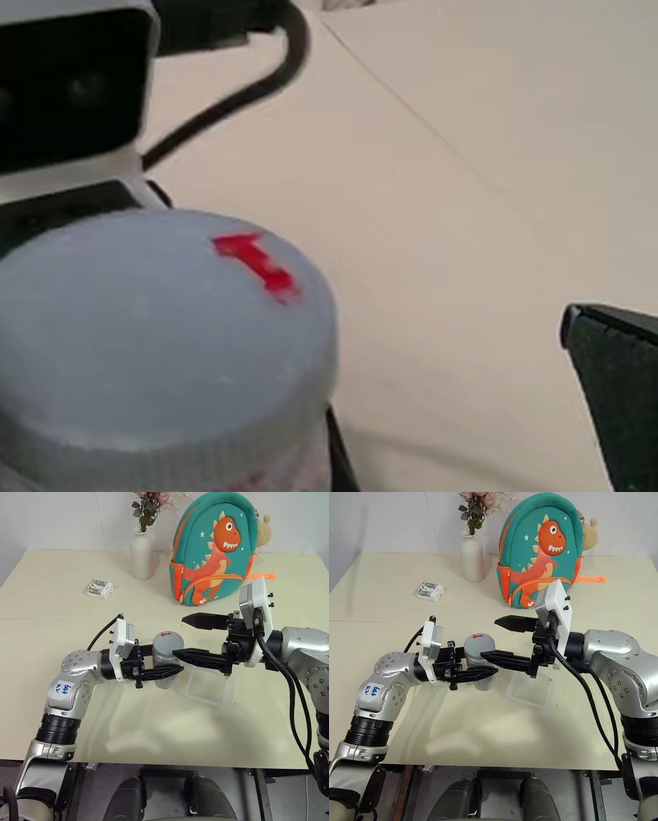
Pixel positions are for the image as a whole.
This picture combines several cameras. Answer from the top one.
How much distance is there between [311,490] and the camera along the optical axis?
4.44 inches

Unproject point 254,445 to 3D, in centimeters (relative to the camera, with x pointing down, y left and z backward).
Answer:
(2.2, 0.8, -9.8)

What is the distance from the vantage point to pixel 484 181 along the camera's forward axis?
1.654 ft

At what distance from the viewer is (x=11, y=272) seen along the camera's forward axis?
0.379ft

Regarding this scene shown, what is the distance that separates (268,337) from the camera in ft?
0.351

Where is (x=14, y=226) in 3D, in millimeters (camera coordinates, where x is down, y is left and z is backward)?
(-4, 62, -171)

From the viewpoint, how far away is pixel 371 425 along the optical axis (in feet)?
1.155

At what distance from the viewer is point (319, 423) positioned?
111mm

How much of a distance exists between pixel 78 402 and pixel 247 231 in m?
0.039

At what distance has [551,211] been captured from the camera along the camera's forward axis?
1.576ft

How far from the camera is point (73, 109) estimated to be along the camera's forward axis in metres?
0.161

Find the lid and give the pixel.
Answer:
(146, 330)
